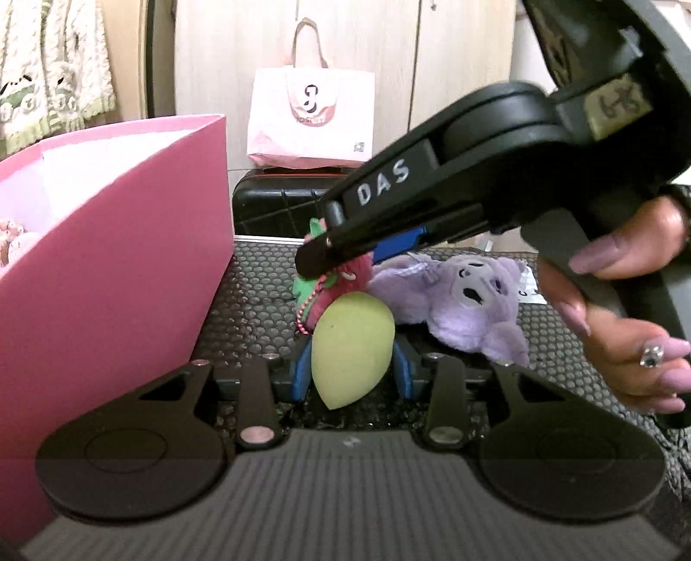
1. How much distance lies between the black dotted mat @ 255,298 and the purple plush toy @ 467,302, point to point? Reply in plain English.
Estimated: 13.3 cm.
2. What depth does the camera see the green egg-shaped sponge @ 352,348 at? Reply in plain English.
The camera is 13.8 cm from the green egg-shaped sponge @ 352,348.
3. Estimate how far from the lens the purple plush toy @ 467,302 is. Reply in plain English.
The purple plush toy @ 467,302 sits about 16.8 cm away.
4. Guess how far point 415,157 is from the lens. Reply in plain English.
Point 415,157 sits about 8.1 cm away.
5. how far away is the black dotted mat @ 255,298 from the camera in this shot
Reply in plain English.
I'd say 20.8 cm.
